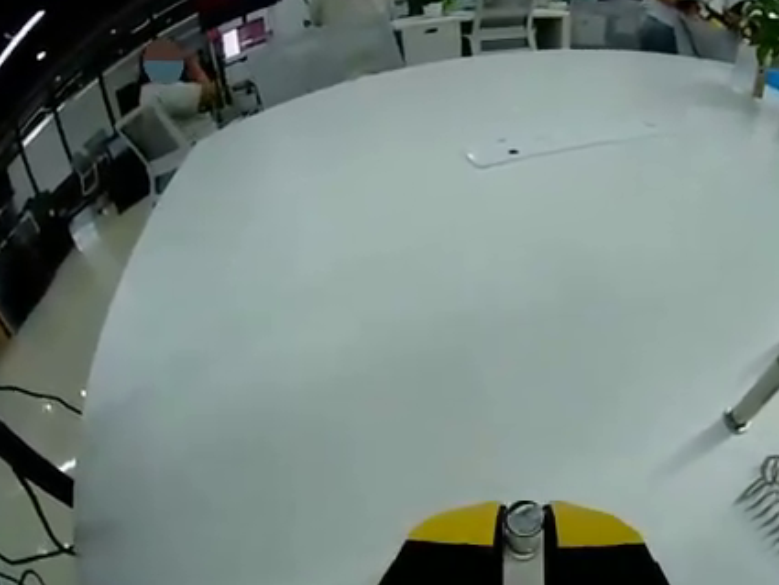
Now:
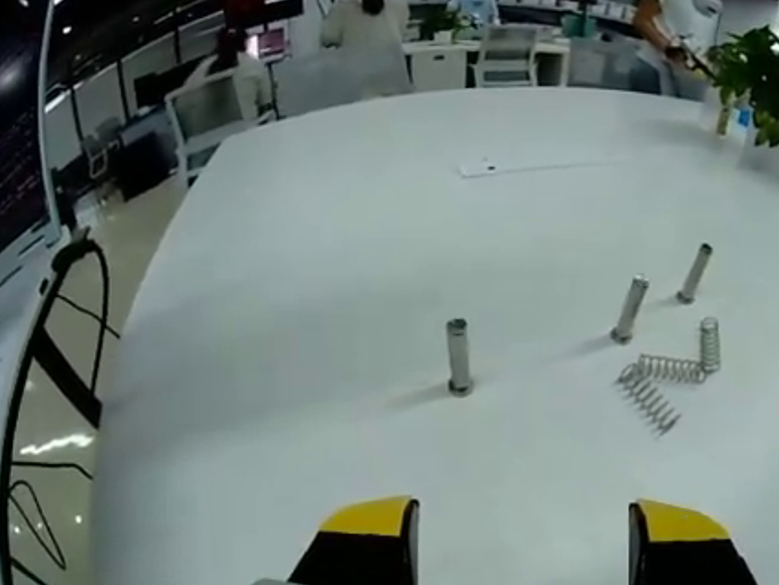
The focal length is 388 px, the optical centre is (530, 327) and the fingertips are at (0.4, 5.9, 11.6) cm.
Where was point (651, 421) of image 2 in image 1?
out of view
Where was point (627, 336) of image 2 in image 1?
[745, 422]
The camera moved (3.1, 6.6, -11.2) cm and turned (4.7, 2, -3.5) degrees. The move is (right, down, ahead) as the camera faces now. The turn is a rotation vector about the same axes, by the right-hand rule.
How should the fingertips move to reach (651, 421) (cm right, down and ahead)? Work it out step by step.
In image 1: out of view, so can't triangulate
Depth by eye: about 24.3 cm
Right of the camera: about 8.1 cm
Down from the camera: about 6.3 cm
Offset = (right, down, depth) - fingertips = (8.1, 6.3, 24.3) - (0.4, 5.9, 11.6) = (7.7, 0.4, 12.7) cm
Between the fingers? no
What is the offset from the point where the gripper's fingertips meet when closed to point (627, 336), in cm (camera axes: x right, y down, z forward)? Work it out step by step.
In image 1: (745, 422)
Lens distortion: too large to triangulate
Depth by eye: about 29.1 cm
Right of the camera: about 7.5 cm
Down from the camera: about 0.7 cm
Offset = (right, down, depth) - fingertips = (7.5, 0.7, 29.1) - (0.4, 5.9, 11.6) = (7.1, -5.2, 17.5) cm
Between the fingers? no
